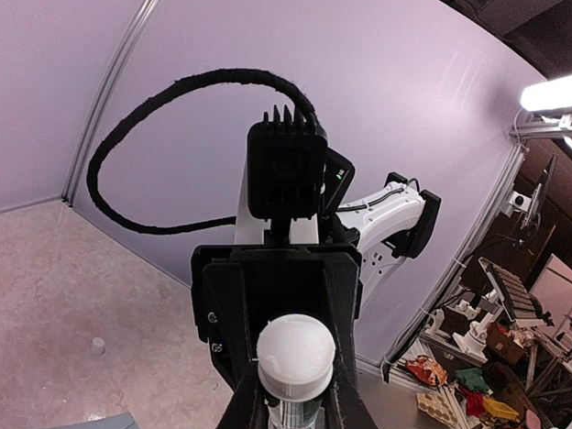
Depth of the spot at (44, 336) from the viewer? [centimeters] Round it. It's 38 cm away.
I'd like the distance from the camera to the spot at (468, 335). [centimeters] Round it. Roughly 119 cm from the viewpoint.
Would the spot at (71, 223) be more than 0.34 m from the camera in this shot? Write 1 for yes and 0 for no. 1
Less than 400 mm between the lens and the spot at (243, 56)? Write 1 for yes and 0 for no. 0
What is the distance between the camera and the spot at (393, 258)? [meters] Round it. The depth is 0.51 m.
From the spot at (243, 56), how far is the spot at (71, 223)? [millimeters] Just about 587 mm.
